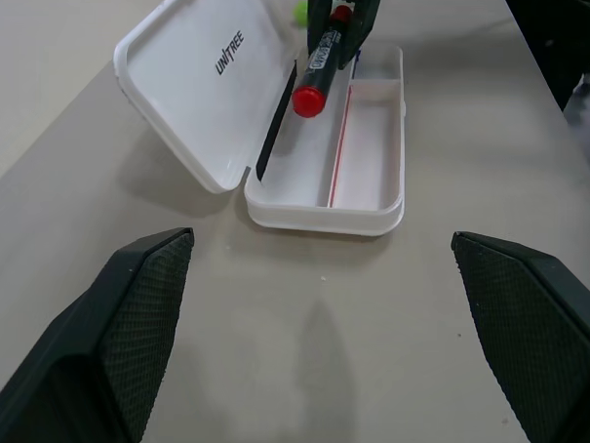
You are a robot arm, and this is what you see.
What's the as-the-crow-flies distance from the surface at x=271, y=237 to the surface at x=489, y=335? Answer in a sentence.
It's about 15.6 centimeters.
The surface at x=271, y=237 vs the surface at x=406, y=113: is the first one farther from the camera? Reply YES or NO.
NO.
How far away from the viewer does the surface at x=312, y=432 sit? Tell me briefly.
Roughly 15.8 centimeters.
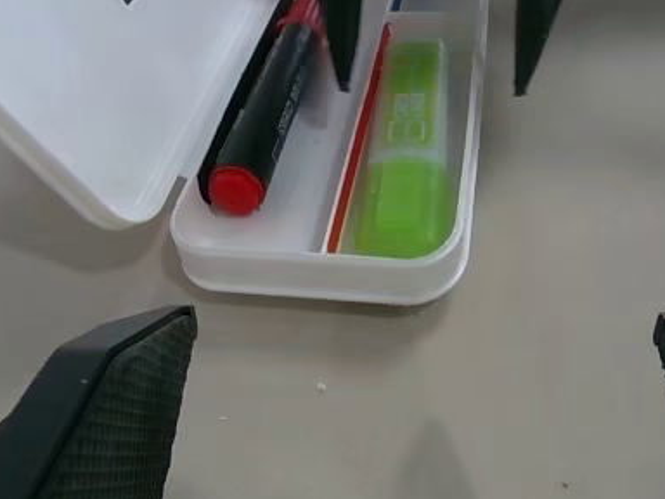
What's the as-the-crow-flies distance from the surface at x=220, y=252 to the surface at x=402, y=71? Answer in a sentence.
It's about 10.6 centimeters.
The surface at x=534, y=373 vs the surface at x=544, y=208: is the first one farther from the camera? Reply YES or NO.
NO.
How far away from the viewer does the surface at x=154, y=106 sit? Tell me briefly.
Roughly 23.8 centimeters.
